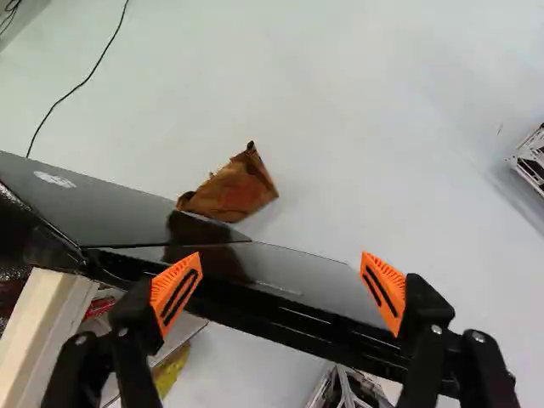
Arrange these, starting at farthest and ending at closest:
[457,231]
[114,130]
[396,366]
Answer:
[114,130]
[457,231]
[396,366]

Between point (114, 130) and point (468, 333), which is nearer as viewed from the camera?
point (468, 333)

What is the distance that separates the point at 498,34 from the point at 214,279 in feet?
6.037

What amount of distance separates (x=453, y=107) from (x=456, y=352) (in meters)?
1.363

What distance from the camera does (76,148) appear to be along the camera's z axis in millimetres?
1310

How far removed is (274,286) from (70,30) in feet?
8.374

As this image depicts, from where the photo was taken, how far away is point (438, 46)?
1.071 m

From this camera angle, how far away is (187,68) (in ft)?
4.185

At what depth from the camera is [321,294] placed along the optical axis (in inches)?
11.48

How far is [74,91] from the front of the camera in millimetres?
1388

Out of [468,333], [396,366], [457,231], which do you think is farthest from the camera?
[457,231]

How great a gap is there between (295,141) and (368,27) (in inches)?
31.41

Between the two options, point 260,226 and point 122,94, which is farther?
point 122,94

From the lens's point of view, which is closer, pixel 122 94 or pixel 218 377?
pixel 218 377

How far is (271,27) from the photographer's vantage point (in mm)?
1226

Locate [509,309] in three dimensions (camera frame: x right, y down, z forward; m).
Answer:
(1.007, 0.423, 0.854)

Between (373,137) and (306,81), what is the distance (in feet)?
1.635

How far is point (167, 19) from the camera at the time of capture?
135.0cm

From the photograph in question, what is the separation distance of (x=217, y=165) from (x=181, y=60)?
77.6 centimetres

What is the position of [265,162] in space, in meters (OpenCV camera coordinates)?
(-0.077, -0.275, 1.107)

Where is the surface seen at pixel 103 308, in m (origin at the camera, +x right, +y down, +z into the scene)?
(-0.535, 0.287, 0.604)

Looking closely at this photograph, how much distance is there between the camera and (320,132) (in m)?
1.093

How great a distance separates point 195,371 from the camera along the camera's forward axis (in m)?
0.974
